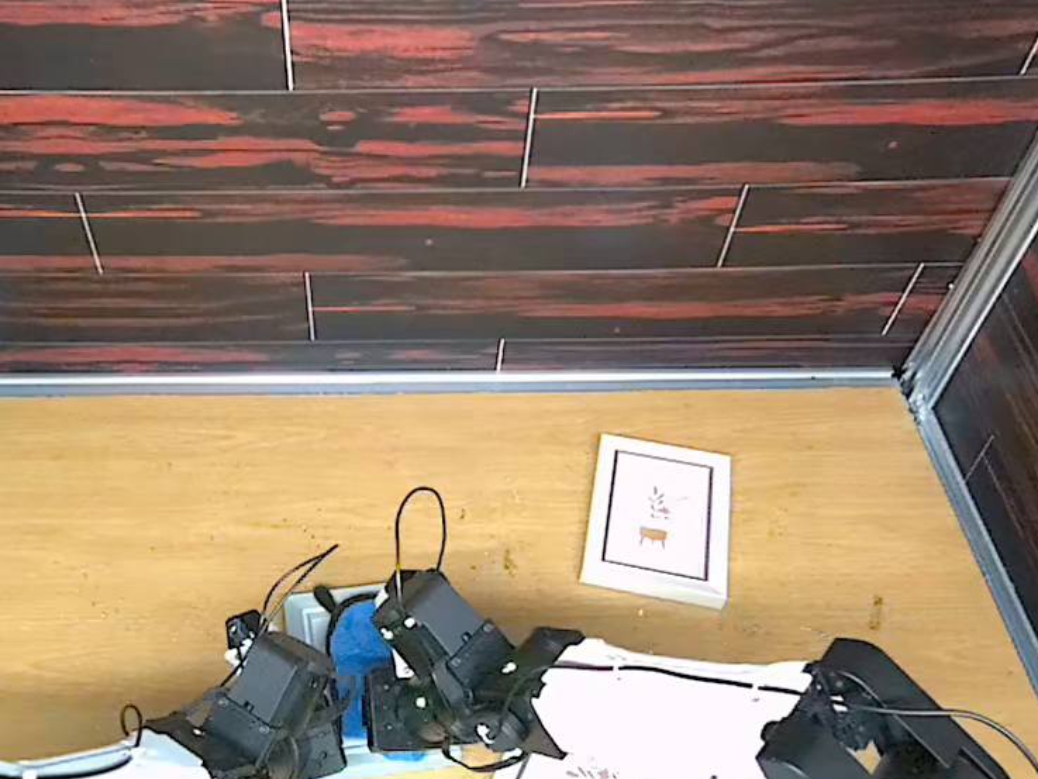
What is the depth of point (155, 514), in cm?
111.6
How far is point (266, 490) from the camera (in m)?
1.14
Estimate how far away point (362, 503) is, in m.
1.12
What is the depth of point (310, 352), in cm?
123.7
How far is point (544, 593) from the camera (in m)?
1.05
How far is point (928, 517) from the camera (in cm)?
111.6
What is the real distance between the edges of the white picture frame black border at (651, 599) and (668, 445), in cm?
18.4
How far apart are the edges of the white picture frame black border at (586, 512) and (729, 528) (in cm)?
14.7
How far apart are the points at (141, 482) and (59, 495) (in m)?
0.09
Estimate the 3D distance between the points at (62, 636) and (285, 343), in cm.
43.2
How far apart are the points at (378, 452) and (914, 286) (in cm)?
63.4
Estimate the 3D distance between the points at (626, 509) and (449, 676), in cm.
43.8
